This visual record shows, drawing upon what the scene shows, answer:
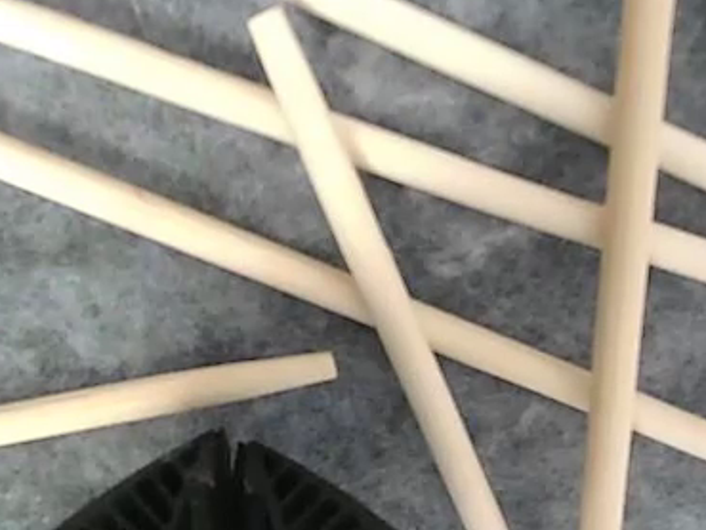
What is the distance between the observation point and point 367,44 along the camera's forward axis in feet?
0.37

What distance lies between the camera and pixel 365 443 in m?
0.12

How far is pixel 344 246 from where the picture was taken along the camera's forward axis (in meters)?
0.11

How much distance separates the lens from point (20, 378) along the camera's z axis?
113 millimetres

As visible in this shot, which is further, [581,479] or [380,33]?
[581,479]

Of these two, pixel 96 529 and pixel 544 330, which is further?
pixel 544 330

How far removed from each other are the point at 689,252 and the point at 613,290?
0.01m

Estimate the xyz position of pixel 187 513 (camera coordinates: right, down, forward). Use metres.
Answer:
(-0.020, 0.030, 0.102)

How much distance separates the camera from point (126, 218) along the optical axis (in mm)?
109

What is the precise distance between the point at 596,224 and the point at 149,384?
63 mm

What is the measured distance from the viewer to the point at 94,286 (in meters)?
0.11

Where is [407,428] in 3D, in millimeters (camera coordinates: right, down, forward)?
(8, 23, 124)

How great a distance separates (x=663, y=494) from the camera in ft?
0.44

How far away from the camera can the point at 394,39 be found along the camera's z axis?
0.362ft

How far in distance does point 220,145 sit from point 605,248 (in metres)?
0.05

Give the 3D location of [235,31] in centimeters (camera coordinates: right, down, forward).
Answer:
(-1.5, -2.9, 11.0)

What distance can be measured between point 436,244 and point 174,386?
0.132ft

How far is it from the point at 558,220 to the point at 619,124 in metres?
0.01

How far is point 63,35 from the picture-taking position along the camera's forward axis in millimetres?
103
